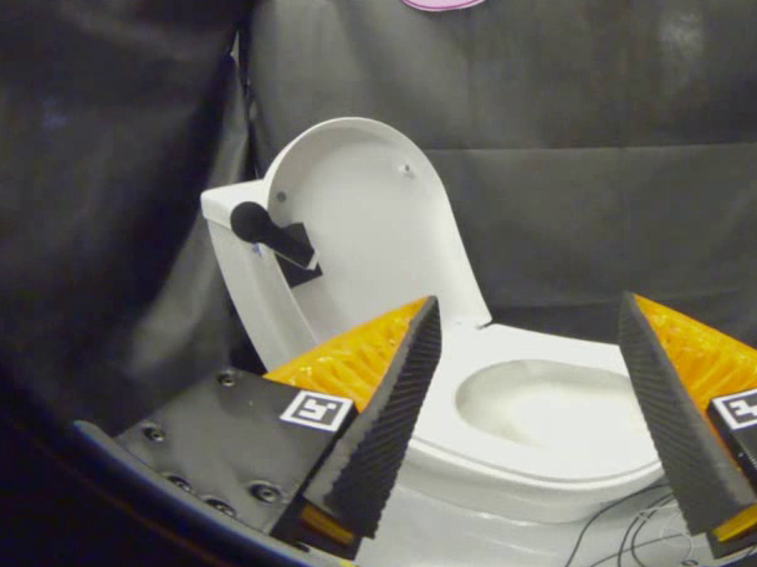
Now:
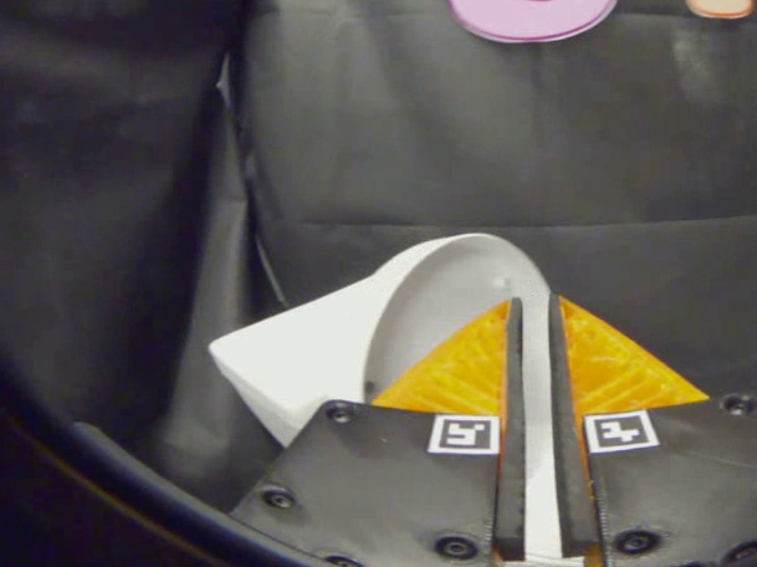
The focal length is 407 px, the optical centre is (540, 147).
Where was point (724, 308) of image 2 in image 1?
[630, 232]
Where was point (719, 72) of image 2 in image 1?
[599, 23]
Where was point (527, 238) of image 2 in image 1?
[450, 158]
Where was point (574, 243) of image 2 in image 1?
[491, 164]
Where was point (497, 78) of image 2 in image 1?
[431, 39]
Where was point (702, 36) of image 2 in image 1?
out of view
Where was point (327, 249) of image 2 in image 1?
hidden
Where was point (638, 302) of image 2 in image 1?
[547, 219]
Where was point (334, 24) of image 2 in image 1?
[314, 6]
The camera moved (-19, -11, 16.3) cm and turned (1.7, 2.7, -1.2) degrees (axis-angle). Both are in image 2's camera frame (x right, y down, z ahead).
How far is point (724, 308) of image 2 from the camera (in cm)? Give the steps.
In image 1: (630, 232)
Lens distortion: too large to triangulate
Depth ~ 62.5 cm
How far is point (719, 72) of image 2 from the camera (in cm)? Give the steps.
In image 1: (599, 23)
Lens distortion: too large to triangulate
Depth ~ 56.9 cm
